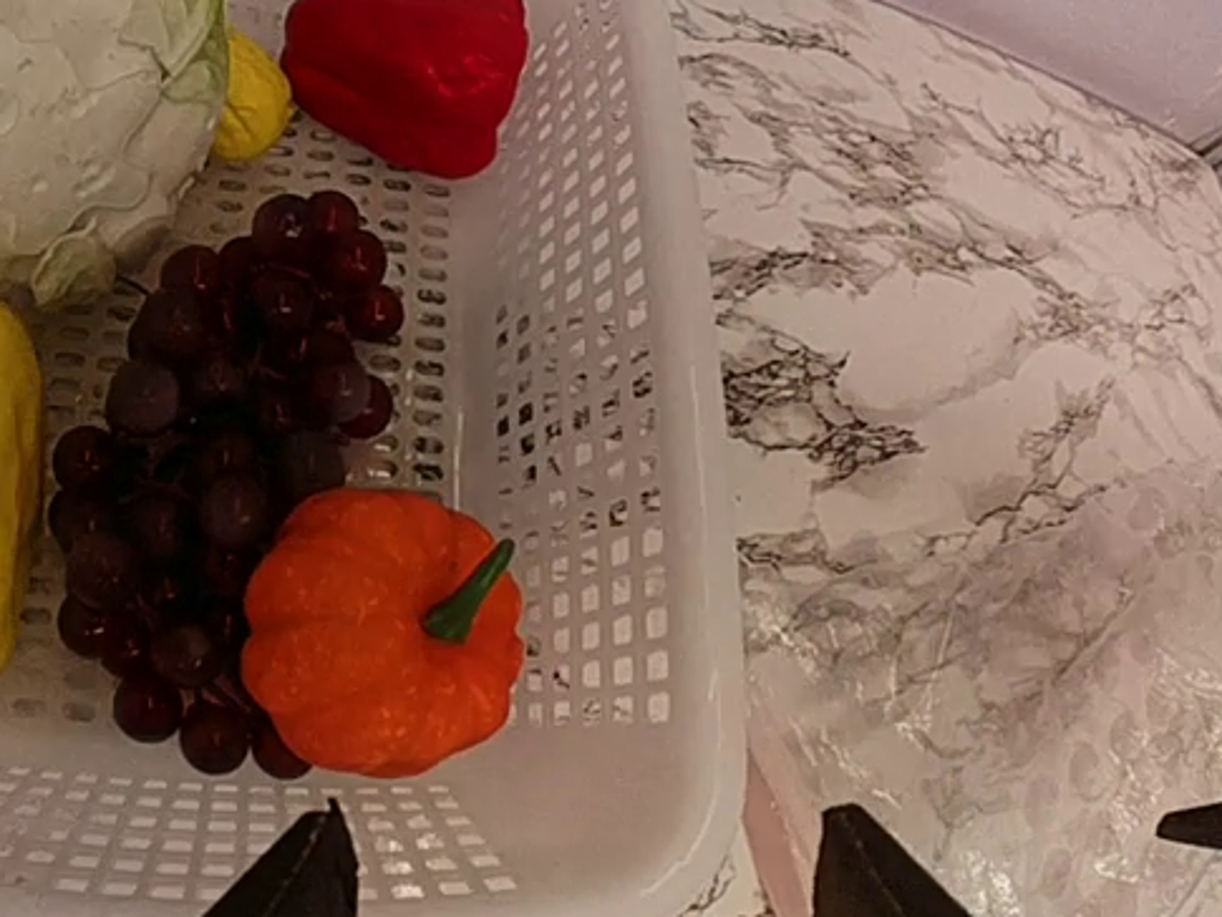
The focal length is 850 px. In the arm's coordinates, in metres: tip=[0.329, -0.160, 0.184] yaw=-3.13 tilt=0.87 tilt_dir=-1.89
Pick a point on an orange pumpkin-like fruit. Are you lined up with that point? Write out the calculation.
Orange pumpkin-like fruit: pixel (379, 638)
Going straight down, the gripper lands at: (395, 783)
Offset right in the picture: about -0.012 m
Offset up in the picture: about 0.037 m
Picture right, in the arm's axes = (cos(yaw), sin(yaw)) = (cos(-3.13), sin(-3.13)) = (-1.000, -0.012)
Picture up, in the arm's axes = (-sin(yaw), cos(yaw)) = (0.012, -1.000)
Move = offset right * picture right + offset up * picture up = -0.012 * (-1.000, -0.012) + 0.037 * (0.012, -1.000) = (0.012, -0.037) m
Goal = tip + move = (0.329, -0.160) + (0.012, -0.037) = (0.341, -0.197) m
Length of the move = sqrt(0.012^2 + (-0.037)^2) = 0.039 m
Lined up (within 0.02 m)? 0.039 >= 0.02, so no
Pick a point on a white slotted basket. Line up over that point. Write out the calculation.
White slotted basket: pixel (623, 170)
Going straight down, the gripper lands at: (395, 783)
Offset right in the picture: about 0.048 m
Offset up in the picture: about 0.175 m
Picture right, in the arm's axes = (cos(yaw), sin(yaw)) = (cos(-3.13), sin(-3.13)) = (-1.000, -0.012)
Picture up, in the arm's axes = (-sin(yaw), cos(yaw)) = (0.012, -1.000)
Move = offset right * picture right + offset up * picture up = 0.048 * (-1.000, -0.012) + 0.175 * (0.012, -1.000) = (-0.046, -0.176) m
Goal = tip + move = (0.329, -0.160) + (-0.046, -0.176) = (0.283, -0.336) m
Length of the move = sqrt((-0.046)^2 + (-0.176)^2) = 0.182 m
Lined up before moving (within 0.02 m)? 0.182 >= 0.02, so no
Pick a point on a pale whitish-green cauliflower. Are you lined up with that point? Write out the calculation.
Pale whitish-green cauliflower: pixel (31, 107)
Going straight down, the gripper lands at: (395, 783)
Offset right in the picture: about -0.121 m
Offset up in the picture: about 0.158 m
Picture right, in the arm's axes = (cos(yaw), sin(yaw)) = (cos(-3.13), sin(-3.13)) = (-1.000, -0.012)
Picture up, in the arm's axes = (-sin(yaw), cos(yaw)) = (0.012, -1.000)
Move = offset right * picture right + offset up * picture up = -0.121 * (-1.000, -0.012) + 0.158 * (0.012, -1.000) = (0.123, -0.157) m
Goal = tip + move = (0.329, -0.160) + (0.123, -0.157) = (0.452, -0.317) m
Length of the move = sqrt(0.123^2 + (-0.157)^2) = 0.199 m
Lined up (within 0.02 m)? 0.199 >= 0.02, so no
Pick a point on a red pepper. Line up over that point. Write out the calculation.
Red pepper: pixel (409, 64)
Going straight down, the gripper lands at: (395, 783)
Offset right in the picture: about -0.017 m
Offset up in the picture: about 0.225 m
Picture right, in the arm's axes = (cos(yaw), sin(yaw)) = (cos(-3.13), sin(-3.13)) = (-1.000, -0.012)
Picture up, in the arm's axes = (-sin(yaw), cos(yaw)) = (0.012, -1.000)
Move = offset right * picture right + offset up * picture up = -0.017 * (-1.000, -0.012) + 0.225 * (0.012, -1.000) = (0.020, -0.225) m
Goal = tip + move = (0.329, -0.160) + (0.020, -0.225) = (0.349, -0.385) m
Length of the move = sqrt(0.020^2 + (-0.225)^2) = 0.226 m
Lined up before moving (within 0.02 m)? 0.226 >= 0.02, so no
